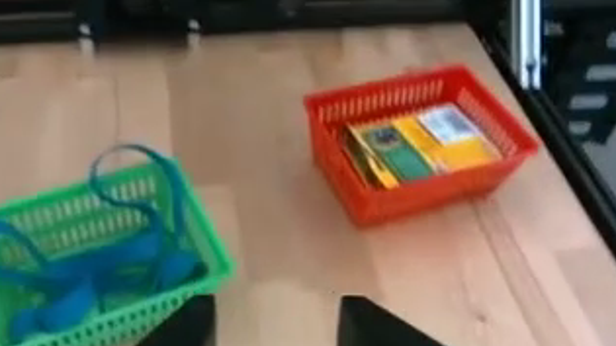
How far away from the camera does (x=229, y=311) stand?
489 millimetres

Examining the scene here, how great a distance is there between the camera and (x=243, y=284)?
51.1 cm

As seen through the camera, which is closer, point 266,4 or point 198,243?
point 198,243

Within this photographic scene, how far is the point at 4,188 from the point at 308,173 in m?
0.286

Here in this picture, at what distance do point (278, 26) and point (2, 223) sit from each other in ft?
1.427

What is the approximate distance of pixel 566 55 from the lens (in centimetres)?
84.5

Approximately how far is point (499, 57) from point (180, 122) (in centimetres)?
37.8

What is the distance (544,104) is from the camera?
0.704 metres

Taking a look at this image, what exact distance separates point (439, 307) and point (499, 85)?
31.1cm

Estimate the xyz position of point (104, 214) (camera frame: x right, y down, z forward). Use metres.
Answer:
(-0.170, 0.034, 0.511)

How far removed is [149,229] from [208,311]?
442 mm

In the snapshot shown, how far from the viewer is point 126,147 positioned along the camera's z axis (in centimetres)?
59.6

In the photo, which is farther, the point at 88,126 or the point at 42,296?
the point at 88,126

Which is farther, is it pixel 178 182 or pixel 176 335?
pixel 178 182

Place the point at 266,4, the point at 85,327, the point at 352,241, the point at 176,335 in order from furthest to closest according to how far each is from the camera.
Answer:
the point at 266,4, the point at 352,241, the point at 85,327, the point at 176,335

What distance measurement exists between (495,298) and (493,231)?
7.1cm

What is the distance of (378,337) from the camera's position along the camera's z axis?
0.090 metres

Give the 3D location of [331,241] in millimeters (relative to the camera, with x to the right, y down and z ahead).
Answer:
(19, 60, 560)

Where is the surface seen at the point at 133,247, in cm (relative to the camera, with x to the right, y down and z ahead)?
(-14.4, 6.1, 50.8)

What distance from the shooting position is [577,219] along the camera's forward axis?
0.597m

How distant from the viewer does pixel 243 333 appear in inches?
18.75

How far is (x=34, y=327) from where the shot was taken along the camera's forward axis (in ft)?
1.417

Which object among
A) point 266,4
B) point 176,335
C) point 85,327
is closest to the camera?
point 176,335
